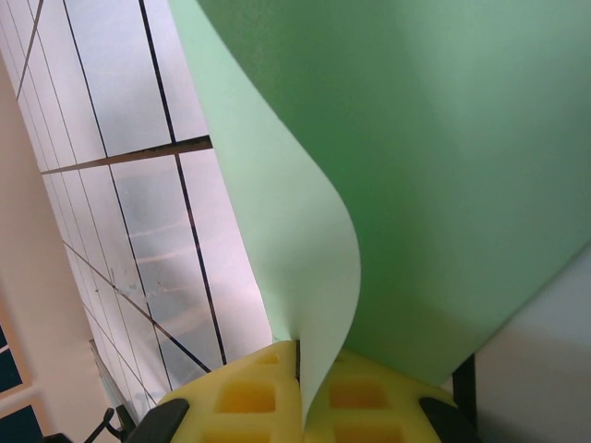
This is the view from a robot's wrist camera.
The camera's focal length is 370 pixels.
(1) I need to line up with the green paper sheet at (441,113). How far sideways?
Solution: right by 18 mm
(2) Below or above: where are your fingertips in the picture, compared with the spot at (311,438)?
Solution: above
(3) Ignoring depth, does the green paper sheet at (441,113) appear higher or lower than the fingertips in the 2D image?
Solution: higher
